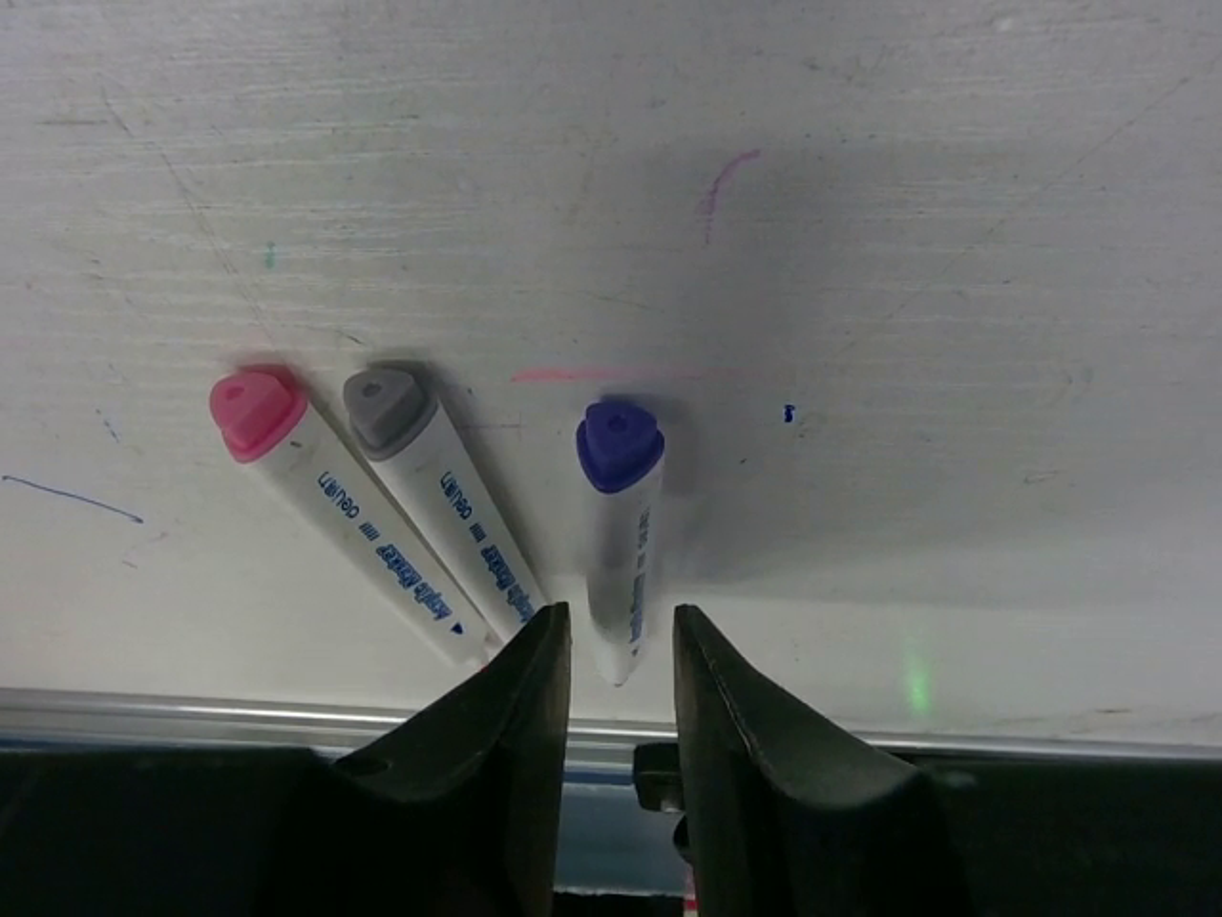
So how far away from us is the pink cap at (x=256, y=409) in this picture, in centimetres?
10.4 centimetres
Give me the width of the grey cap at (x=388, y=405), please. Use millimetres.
12 millimetres
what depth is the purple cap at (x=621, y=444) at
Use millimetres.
106 millimetres
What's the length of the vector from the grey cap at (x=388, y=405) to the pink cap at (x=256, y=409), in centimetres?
2.0 centimetres
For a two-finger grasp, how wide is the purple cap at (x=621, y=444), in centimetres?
1.2 centimetres
